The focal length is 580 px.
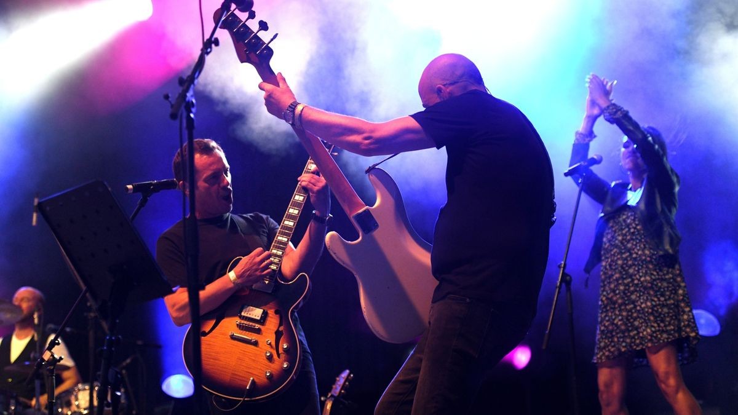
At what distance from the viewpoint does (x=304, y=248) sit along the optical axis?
11.4 feet

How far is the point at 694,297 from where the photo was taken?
5.80 meters

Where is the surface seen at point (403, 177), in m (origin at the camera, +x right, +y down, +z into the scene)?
(0.36, -0.31, 5.96)

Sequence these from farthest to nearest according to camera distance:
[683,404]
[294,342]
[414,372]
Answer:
[683,404]
[294,342]
[414,372]

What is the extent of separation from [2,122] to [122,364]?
3.26 m

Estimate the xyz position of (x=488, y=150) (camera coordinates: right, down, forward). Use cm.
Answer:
(51, -24, 248)

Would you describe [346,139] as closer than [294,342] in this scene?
Yes

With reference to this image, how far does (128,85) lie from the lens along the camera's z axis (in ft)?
21.4

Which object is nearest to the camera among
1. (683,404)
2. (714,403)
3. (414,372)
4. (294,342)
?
(414,372)

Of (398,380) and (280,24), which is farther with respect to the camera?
(280,24)

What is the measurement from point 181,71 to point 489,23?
10.8ft

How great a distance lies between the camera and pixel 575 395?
13.8 ft

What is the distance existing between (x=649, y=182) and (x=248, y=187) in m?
3.67

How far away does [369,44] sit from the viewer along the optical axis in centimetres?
587

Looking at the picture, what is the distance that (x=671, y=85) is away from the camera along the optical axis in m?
5.82

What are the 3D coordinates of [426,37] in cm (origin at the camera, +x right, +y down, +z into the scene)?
(58, -171, 587)

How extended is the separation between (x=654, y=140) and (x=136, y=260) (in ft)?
12.6

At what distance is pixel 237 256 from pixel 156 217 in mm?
3201

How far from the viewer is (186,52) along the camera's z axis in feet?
20.5

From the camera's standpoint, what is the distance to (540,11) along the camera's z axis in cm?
595

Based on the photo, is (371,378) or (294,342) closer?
(294,342)

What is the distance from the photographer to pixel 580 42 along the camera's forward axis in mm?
5988

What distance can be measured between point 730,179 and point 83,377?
296 inches
